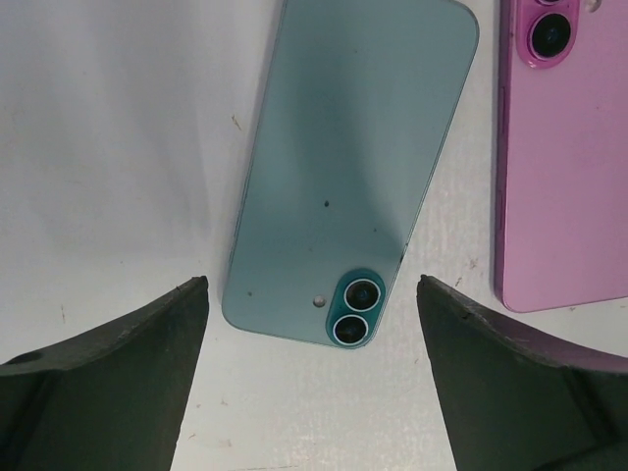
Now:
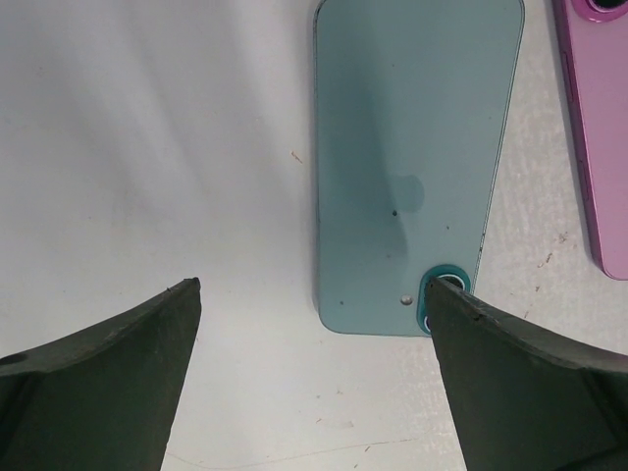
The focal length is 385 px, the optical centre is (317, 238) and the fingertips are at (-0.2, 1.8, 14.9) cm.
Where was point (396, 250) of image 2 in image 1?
[319, 245]
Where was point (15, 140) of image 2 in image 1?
out of view
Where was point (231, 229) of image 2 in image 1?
[142, 187]
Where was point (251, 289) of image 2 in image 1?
[149, 264]
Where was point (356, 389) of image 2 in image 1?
[244, 400]
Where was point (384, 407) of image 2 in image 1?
[269, 425]
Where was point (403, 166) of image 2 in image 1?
[346, 155]
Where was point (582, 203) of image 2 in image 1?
[494, 233]
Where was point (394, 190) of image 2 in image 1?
[331, 179]
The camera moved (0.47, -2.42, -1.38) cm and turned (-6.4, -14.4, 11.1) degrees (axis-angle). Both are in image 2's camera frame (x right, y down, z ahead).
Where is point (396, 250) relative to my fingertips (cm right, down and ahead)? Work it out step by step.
Same point in image 1: (319, 245)
Lens distortion: small
With the camera's turn undone = (319, 245) rotated by (6.4, 14.4, -11.1) degrees = (415, 191)
Shift in y = 191 − 250 = -59 px
Pixels from centre = 191 − 238 = -47 px
Depth = (focal length × move down − pixels from centre × move ahead) ÷ shift = (385 × (-2.42) − (-47) × (-1.38)) ÷ (-59) = (-931.7 − 64.86) ÷ (-59) = -996.56 ÷ (-59) = 16.9 cm
Right of the camera = (x − centre x) × depth ÷ focal length = (396 − 317) × 16.9 ÷ 385 = 3.5 cm
Down from the camera = (y − centre y) × depth ÷ focal length = (250 − 238) × 16.9 ÷ 385 = 0.5 cm
Offset = (right, down, depth) − fingertips = (3.5, 0.5, 16.9) − (-0.2, 1.8, 14.9) = (3.7, -1.3, 2.0) cm
Would closing now pinch that exact spot? no
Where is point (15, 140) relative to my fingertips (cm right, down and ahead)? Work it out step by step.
Same point in image 1: out of view, so can't triangulate
Depth ≈ 16.6 cm
Right of the camera ≈ -13.2 cm
Down from the camera ≈ -4.3 cm
Offset = (right, down, depth) − fingertips = (-13.2, -4.3, 16.6) − (-0.2, 1.8, 14.9) = (-13.0, -6.1, 1.7) cm
Would closing now pinch that exact spot? no
